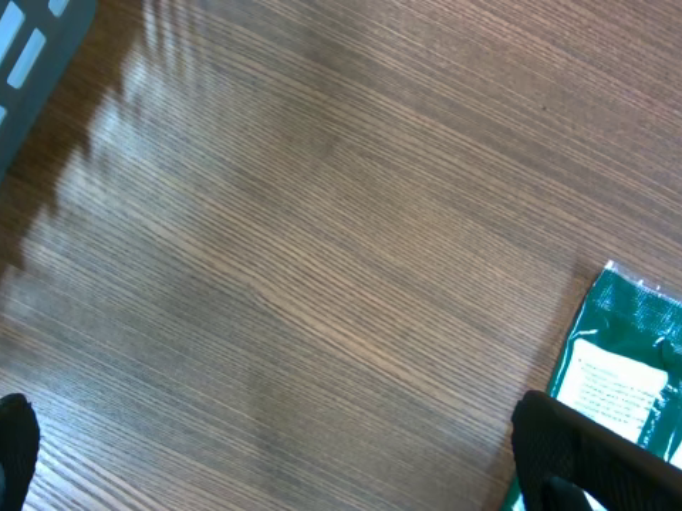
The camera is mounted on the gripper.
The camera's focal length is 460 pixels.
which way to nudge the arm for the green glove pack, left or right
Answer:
Right.
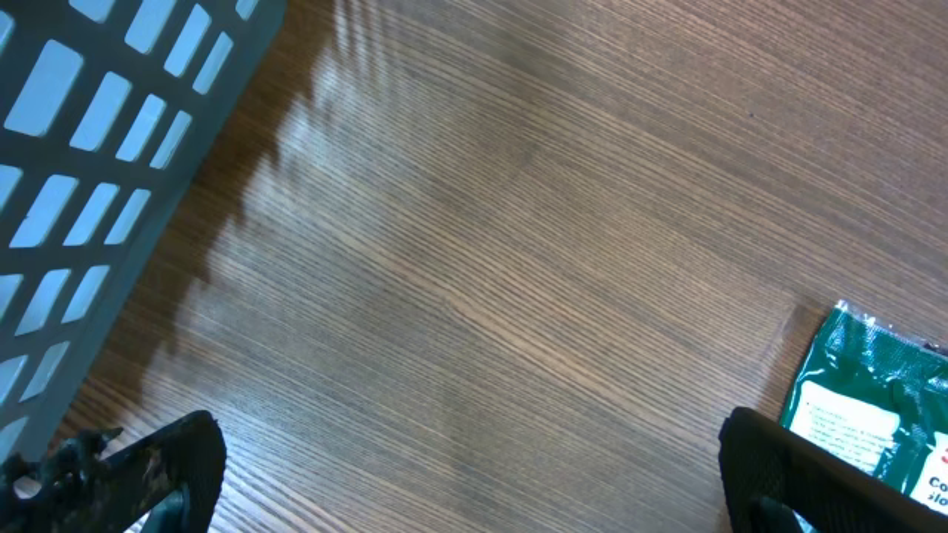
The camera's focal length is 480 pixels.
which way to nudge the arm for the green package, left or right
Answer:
Right.
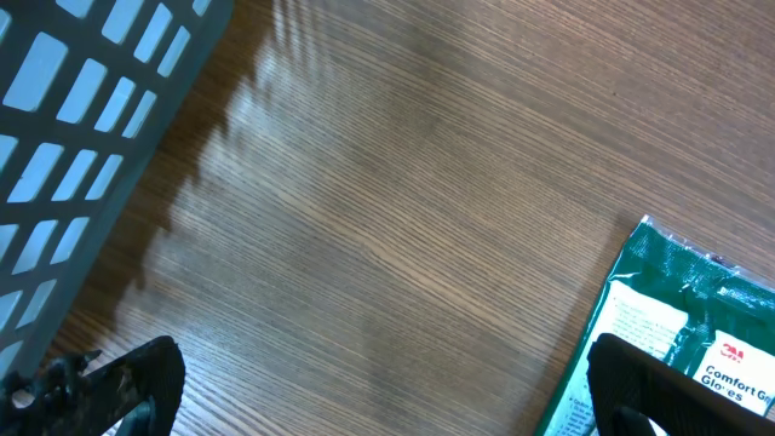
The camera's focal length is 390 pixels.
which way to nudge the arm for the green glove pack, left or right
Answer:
Right.
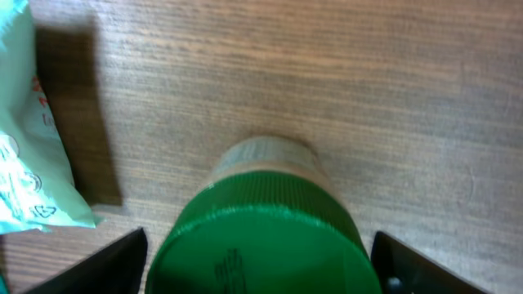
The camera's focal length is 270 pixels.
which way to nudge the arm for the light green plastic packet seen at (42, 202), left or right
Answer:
Left.
